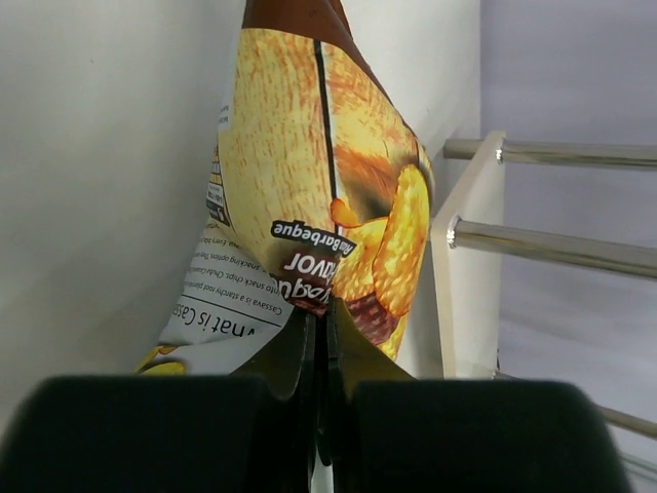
Query: How far off is point (166, 386) from whoever took this picture?
Result: around 3.3 cm
Query: Point (548, 316) vs point (336, 287), which is nearer the lens?
Result: point (336, 287)
Query: need distance point (491, 69) to point (276, 375)
Result: around 60.6 cm
